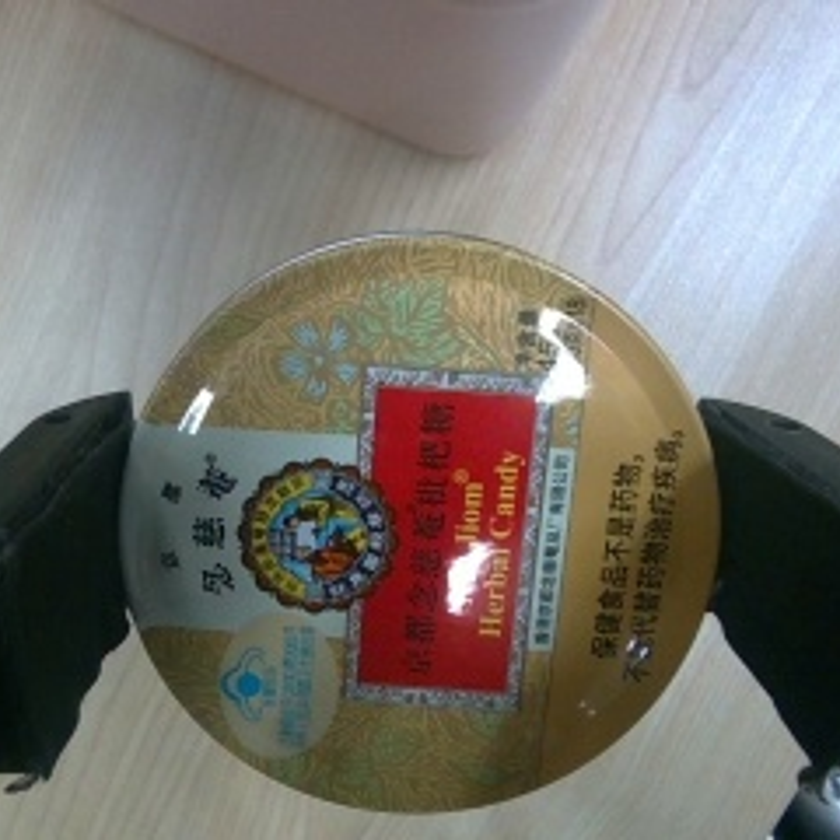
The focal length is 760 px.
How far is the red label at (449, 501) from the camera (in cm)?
8.8
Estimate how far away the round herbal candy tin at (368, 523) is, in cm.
8.7
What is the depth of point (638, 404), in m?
0.08
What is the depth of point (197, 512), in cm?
8.7
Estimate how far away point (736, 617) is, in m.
0.09
